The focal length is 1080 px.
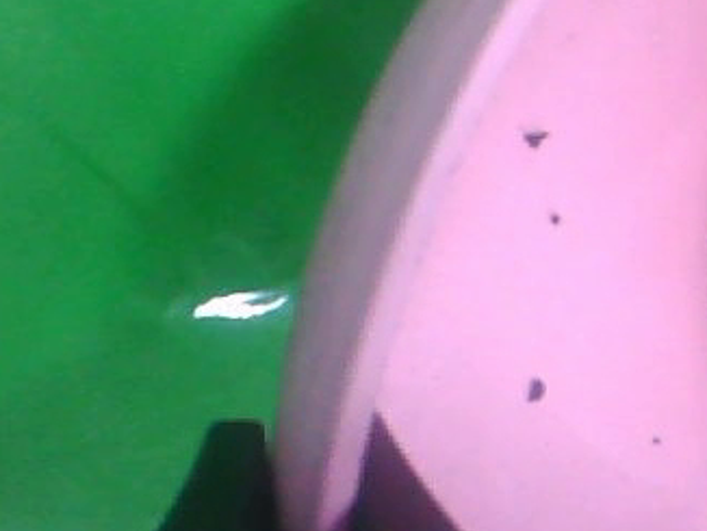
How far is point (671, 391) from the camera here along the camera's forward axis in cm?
14.2

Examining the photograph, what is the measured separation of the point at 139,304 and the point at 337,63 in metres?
0.065

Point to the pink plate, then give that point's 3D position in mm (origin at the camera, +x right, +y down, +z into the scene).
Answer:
[554,274], at (23, 1, 127)

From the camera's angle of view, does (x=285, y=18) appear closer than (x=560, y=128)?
No

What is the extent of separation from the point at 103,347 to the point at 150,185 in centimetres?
3.3

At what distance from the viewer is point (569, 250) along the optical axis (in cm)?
12.8

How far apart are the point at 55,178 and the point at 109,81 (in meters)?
0.021

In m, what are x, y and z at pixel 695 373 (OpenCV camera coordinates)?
(0.043, 0.014, 0.144)

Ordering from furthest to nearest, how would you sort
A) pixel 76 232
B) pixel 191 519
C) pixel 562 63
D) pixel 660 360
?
pixel 76 232
pixel 660 360
pixel 562 63
pixel 191 519

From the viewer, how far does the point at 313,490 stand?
0.320 feet

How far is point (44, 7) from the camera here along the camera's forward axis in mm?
191

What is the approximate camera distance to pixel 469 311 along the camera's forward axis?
4.78 inches

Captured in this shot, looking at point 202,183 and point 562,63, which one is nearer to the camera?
point 562,63

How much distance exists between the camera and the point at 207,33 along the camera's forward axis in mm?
209

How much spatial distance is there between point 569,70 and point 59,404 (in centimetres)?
13.0

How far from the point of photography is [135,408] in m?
0.219

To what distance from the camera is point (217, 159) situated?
0.217 meters

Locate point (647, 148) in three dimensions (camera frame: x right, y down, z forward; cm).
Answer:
(3.4, -1.4, 13.0)
